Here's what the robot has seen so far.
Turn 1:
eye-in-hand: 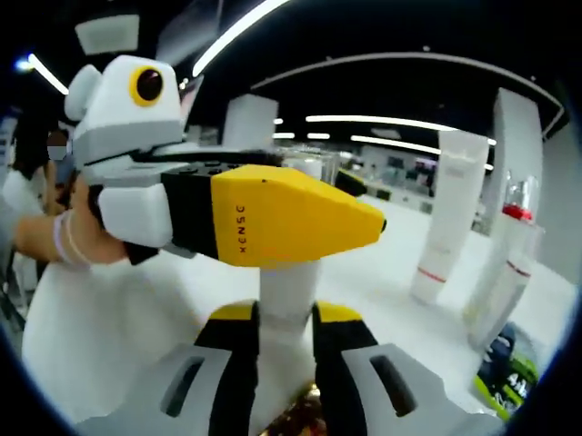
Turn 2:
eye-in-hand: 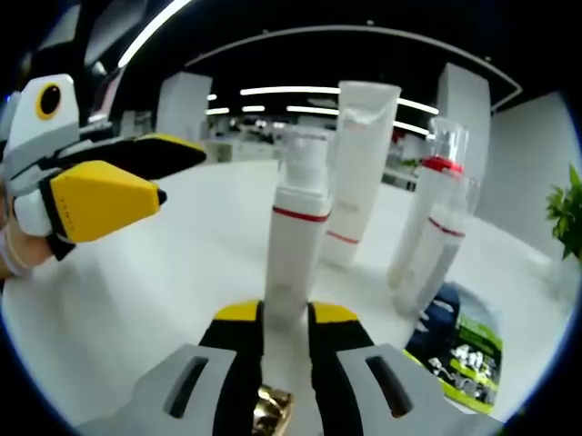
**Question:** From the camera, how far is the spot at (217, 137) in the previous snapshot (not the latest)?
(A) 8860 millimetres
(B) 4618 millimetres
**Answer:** (B)

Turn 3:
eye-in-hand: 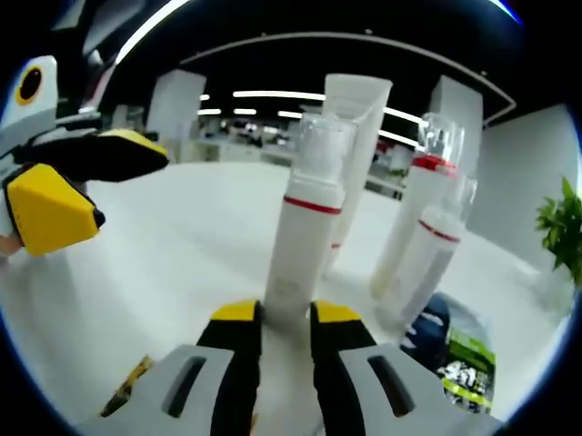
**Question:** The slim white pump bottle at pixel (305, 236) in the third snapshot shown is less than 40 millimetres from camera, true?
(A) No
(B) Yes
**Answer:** (A)

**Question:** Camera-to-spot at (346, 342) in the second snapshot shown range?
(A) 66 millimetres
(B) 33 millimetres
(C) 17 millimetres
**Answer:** (A)

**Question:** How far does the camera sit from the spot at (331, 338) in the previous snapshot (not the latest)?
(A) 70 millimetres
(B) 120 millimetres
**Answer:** (A)

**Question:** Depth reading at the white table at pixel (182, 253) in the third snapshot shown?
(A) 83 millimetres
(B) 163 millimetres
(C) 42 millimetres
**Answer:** (B)

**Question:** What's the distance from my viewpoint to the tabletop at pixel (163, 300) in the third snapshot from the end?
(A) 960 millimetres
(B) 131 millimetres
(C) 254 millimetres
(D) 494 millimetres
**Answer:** (B)

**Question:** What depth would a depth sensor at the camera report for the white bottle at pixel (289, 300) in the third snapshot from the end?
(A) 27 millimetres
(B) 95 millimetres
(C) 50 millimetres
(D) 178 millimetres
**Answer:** (B)

